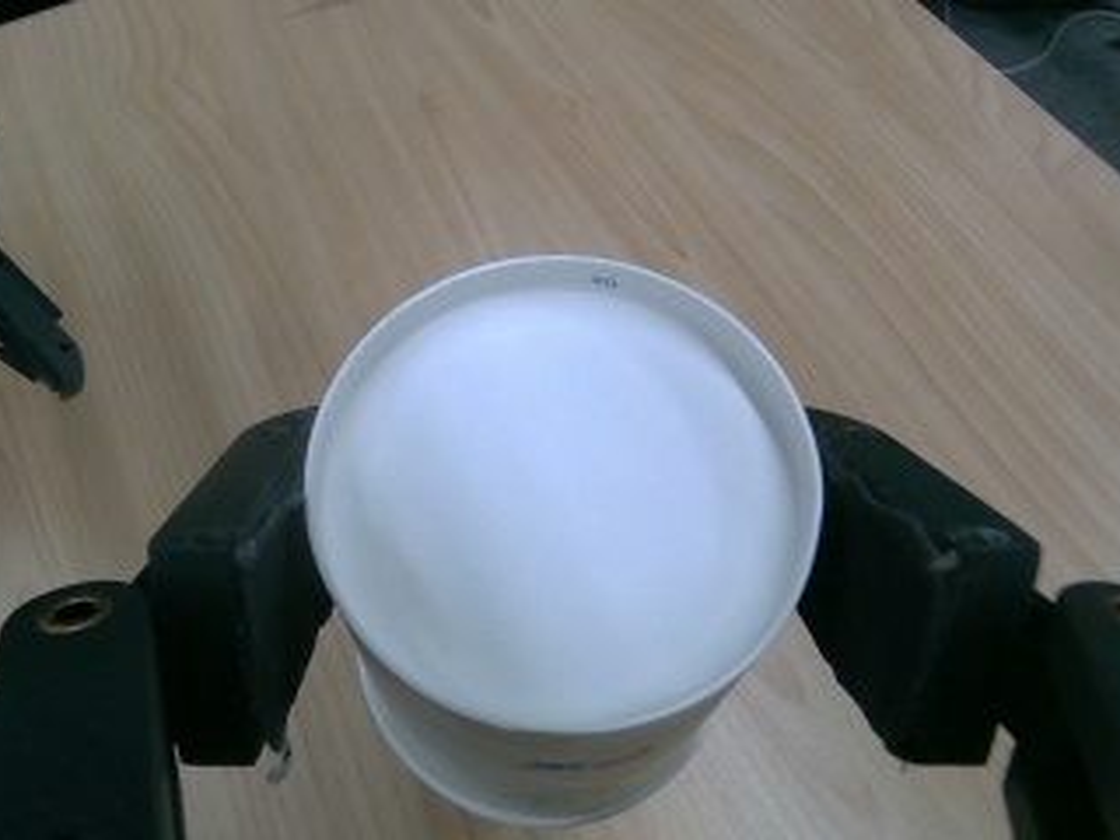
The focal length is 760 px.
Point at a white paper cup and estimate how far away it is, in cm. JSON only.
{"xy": [568, 488], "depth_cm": 8.2}
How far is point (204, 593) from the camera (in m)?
0.07
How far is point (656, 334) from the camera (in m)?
0.09
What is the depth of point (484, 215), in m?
0.33
